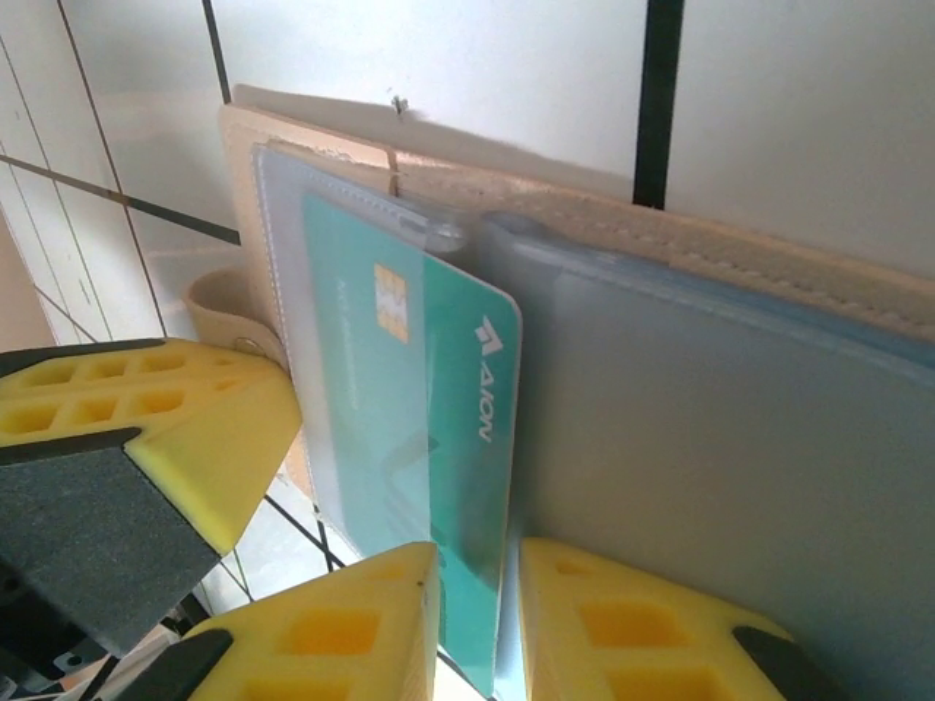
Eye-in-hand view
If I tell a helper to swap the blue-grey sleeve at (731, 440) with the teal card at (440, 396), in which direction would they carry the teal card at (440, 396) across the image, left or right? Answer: Right.
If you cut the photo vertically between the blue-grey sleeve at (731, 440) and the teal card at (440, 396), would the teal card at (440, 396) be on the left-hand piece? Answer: Yes.
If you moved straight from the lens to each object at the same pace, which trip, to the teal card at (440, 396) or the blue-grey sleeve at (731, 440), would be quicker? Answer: The blue-grey sleeve.
